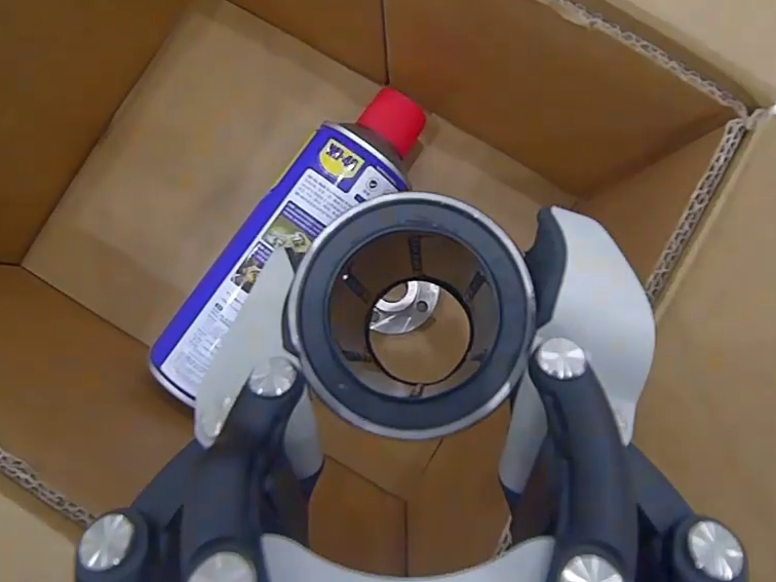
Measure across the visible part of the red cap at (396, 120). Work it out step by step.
Actual size ≈ 3.3 cm
Endpoints: (371, 101), (418, 137)
Apparent size = √((418 − 371)² + (137 − 101)²) = 59 px
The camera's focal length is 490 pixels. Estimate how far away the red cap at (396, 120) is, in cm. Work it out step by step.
Depth = focal length × actual size / apparent size = 490 × 3.3 / 59 = 27.4 cm
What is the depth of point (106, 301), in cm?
30.6
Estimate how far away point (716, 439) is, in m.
0.130
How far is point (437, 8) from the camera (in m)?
0.202
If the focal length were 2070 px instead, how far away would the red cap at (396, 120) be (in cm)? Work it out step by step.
Depth = focal length × actual size / apparent size = 2070 × 3.3 / 59 = 115.8 cm
